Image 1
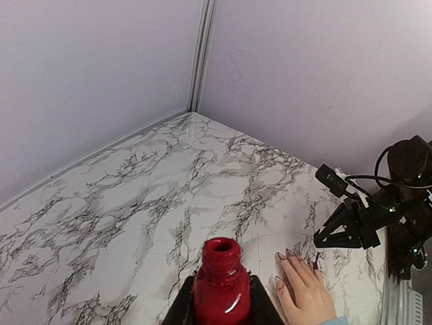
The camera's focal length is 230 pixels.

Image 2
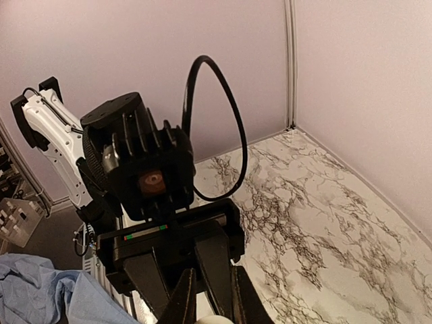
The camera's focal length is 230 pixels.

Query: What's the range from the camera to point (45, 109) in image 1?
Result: 364 mm.
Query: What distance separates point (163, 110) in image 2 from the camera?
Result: 733 mm.
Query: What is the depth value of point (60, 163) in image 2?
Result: 406 mm.
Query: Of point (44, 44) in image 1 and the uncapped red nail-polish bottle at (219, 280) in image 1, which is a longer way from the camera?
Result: Point (44, 44) in image 1.
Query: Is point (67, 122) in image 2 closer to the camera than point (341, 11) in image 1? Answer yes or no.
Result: Yes.
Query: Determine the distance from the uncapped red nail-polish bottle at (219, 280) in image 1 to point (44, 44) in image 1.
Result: 481 mm.
